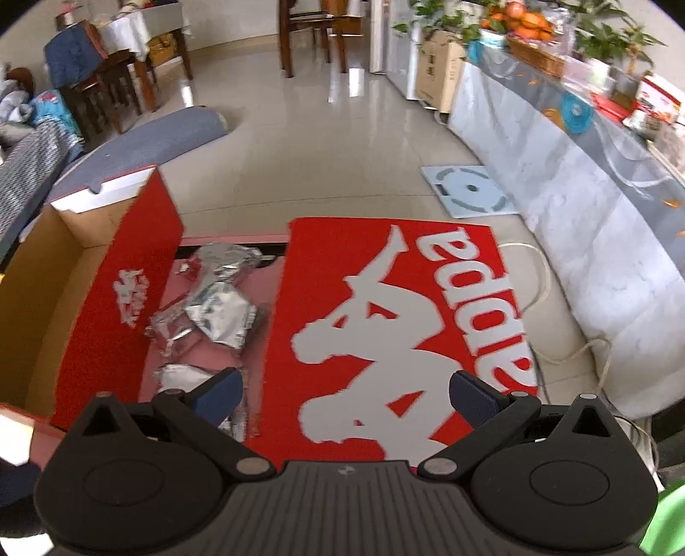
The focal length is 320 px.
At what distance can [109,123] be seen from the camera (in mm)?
1560

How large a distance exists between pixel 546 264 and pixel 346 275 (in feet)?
2.130

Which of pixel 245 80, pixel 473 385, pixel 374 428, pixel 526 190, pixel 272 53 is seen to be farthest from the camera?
pixel 272 53

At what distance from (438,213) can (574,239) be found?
1.223 feet

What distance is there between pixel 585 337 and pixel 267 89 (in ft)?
6.176

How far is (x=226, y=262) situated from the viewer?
0.333 m

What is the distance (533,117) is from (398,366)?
81.0cm

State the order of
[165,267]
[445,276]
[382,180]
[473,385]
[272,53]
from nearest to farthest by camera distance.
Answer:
[473,385]
[445,276]
[165,267]
[382,180]
[272,53]

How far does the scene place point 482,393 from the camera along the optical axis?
3.95 inches

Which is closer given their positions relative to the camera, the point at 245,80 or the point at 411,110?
the point at 411,110

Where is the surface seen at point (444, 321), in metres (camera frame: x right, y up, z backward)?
(0.089, -0.022, -0.275)

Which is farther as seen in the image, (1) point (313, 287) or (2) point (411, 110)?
(2) point (411, 110)

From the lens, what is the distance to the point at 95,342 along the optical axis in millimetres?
214

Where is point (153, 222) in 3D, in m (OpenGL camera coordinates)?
(-0.229, 0.088, -0.323)

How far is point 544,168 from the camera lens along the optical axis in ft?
2.134

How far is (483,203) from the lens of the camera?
0.833m

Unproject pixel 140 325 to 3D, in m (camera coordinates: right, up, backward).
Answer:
(-0.222, -0.031, -0.293)

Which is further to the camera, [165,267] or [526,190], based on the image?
[526,190]

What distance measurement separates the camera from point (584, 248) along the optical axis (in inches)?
21.71

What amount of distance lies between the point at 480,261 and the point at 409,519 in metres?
0.311

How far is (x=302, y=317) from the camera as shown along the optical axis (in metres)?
0.280

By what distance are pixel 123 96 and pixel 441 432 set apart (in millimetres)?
2931

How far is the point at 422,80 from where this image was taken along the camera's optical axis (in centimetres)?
114.0
